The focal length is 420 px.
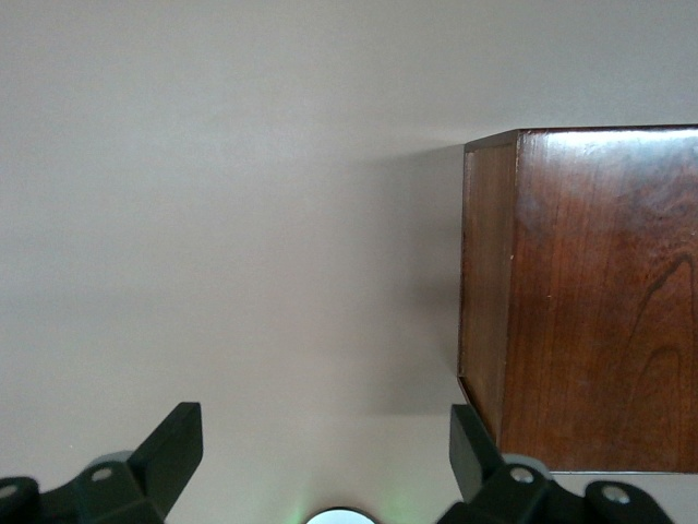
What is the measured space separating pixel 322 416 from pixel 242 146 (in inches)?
16.65

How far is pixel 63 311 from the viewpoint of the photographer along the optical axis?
25.34 inches

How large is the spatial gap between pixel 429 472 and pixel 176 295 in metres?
0.487

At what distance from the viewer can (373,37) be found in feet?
1.785

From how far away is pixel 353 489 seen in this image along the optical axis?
0.693 meters

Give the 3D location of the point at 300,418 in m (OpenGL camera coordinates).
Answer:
(-0.082, -0.241, -0.668)

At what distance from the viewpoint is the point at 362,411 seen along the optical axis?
0.661 m

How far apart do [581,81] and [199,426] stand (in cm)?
60.5

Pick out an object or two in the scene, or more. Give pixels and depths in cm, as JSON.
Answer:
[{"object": "box", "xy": [589, 296], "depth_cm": 39.4}]

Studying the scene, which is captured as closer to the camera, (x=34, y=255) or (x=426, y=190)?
(x=426, y=190)

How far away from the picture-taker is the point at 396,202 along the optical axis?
589 mm

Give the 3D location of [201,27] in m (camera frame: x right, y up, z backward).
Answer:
(-0.198, 0.313, -0.549)

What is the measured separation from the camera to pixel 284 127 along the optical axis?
1.881 feet

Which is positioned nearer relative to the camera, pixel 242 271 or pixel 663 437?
pixel 663 437

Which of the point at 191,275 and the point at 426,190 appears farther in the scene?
the point at 191,275

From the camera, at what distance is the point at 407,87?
0.556 meters

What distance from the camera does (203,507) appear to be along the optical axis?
0.712 metres

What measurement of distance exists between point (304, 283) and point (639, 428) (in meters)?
0.433
